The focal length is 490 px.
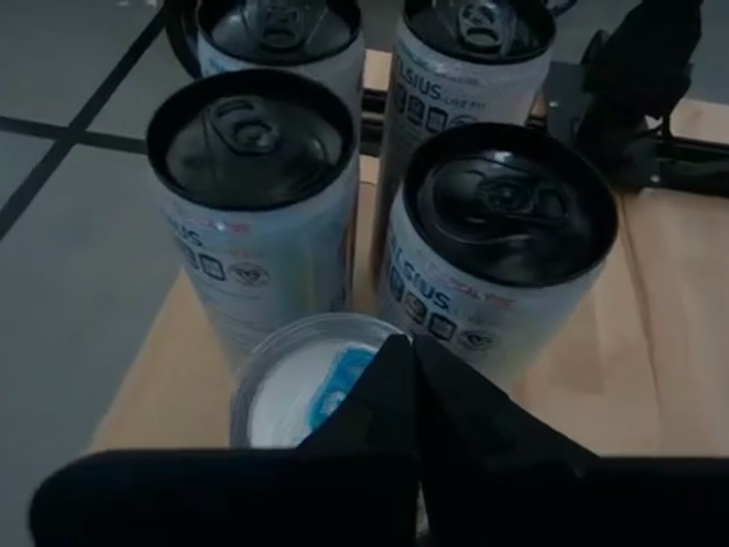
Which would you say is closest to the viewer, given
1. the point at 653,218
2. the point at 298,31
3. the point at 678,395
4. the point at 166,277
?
the point at 298,31

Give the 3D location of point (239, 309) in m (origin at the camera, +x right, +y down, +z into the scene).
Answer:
(-0.037, 0.011, 0.147)

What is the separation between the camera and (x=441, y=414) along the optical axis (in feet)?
0.249

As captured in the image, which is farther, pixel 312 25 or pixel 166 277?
pixel 166 277

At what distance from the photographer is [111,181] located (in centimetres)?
162.6

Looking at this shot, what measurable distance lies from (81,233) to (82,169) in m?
0.283

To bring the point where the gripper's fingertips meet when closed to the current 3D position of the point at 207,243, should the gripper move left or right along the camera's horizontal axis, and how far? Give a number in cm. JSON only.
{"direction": "left", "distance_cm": 5.2}

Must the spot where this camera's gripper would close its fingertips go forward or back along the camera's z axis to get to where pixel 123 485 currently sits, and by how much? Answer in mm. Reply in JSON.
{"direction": "back", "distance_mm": 73}

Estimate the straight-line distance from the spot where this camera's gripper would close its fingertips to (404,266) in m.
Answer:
0.029

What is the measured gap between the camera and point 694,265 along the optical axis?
49.8cm

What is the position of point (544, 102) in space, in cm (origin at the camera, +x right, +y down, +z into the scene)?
(22.3, -21.2, 60.4)

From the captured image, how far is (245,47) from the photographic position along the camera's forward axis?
0.512 feet

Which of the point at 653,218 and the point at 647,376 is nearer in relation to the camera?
the point at 647,376

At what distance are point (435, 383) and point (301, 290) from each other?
7.1 centimetres

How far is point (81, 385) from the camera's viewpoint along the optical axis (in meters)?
1.240

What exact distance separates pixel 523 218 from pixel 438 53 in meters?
0.073

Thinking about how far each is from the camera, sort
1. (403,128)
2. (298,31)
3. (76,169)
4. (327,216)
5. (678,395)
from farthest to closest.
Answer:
1. (76,169)
2. (678,395)
3. (403,128)
4. (298,31)
5. (327,216)

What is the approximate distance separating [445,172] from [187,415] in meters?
0.182

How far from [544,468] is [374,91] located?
59.3 centimetres

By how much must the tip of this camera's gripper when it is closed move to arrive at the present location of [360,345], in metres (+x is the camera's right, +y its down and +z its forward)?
(-0.014, -0.003, 0.010)

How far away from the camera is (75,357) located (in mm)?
1278

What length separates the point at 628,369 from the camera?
1.399 feet

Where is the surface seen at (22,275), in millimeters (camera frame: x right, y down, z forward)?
(-974, 7, 1410)

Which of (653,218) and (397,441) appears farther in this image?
(653,218)

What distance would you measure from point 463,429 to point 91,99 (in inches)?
85.80

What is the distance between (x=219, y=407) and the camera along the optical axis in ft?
0.796

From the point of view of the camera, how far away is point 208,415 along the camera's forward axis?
9.46 inches
